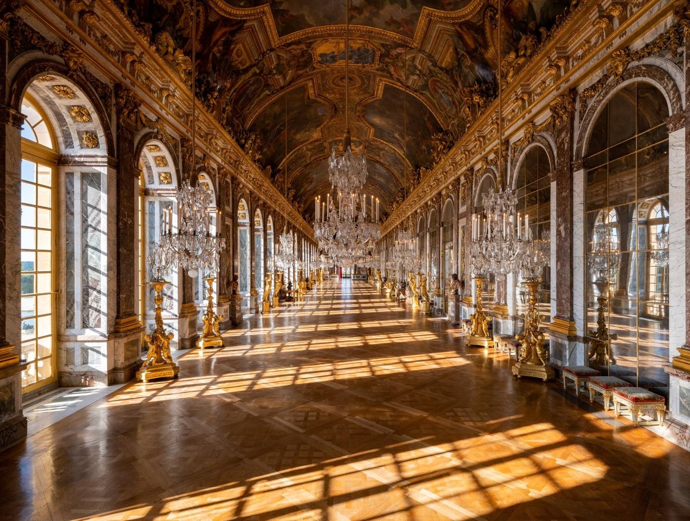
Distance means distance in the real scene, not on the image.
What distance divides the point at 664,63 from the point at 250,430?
264 inches

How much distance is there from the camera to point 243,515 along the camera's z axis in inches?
113

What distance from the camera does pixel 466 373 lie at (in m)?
6.82

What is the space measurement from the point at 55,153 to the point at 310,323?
348 inches

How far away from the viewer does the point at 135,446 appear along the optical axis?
4.01 metres

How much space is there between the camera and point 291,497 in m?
3.09

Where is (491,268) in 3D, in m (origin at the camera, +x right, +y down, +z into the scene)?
(2.49, 0.13, 6.39)

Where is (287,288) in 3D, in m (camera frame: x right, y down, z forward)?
(-3.49, 1.66, 22.58)

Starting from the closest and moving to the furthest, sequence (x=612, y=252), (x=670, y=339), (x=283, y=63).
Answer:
(x=670, y=339), (x=612, y=252), (x=283, y=63)

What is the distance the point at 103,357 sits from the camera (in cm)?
597

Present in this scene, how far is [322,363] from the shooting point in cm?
759

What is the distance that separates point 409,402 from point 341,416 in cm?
108

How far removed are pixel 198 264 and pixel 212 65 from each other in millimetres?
6285

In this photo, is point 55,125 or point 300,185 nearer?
point 55,125

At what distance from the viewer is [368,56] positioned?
1252cm

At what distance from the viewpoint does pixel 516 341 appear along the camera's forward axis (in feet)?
25.7

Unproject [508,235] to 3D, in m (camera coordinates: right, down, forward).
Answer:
(2.61, -0.39, 5.99)

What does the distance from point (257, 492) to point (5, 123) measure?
184 inches

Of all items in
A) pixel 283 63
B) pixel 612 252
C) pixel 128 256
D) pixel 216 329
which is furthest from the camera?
pixel 283 63

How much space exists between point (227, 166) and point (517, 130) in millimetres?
8660

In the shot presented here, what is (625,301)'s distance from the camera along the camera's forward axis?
17.5 ft

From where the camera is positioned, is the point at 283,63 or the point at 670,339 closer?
the point at 670,339
